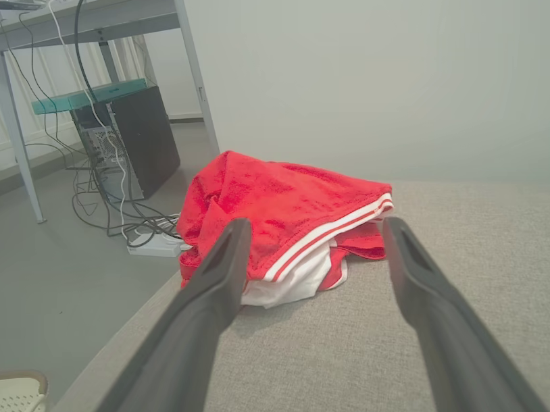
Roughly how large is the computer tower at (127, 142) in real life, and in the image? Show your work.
Real size ≈ 41.3 cm
Endpoints: (114, 98), (145, 197)
Apparent size = √((145 − 114)² + (197 − 98)²) = 104 px
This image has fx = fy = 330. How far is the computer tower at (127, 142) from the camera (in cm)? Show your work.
Distance = focal length × real size ÷ apparent size = 330 × 41.3 ÷ 104 = 131.0 cm
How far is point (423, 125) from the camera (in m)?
0.704
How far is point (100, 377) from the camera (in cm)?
26.3
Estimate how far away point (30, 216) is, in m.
1.409
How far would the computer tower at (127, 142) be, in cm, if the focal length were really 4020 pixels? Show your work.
Distance = focal length × real size ÷ apparent size = 4020 × 41.3 ÷ 104 = 1596.4 cm
